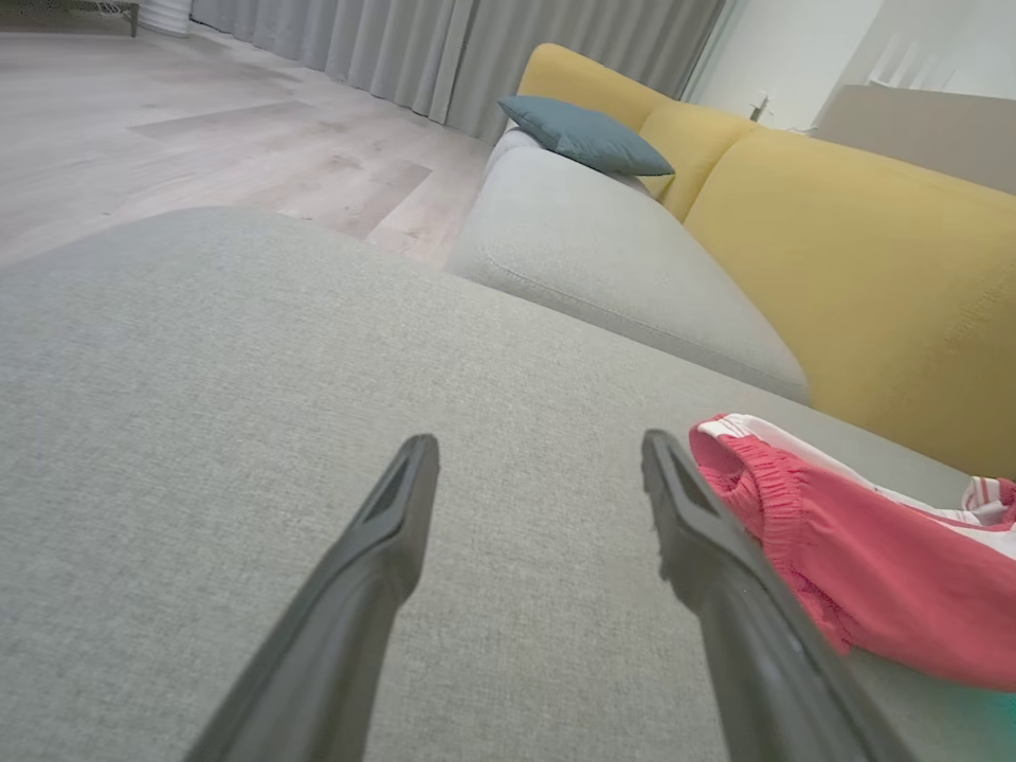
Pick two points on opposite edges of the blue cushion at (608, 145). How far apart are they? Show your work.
Actual size ≈ 65.7 cm
Opposite edges: (499, 99), (673, 172)
Apparent size = √((673 − 499)² + (172 − 99)²) = 189 px
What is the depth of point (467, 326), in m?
0.382
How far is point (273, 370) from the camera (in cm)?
26.7
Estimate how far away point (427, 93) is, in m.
3.377
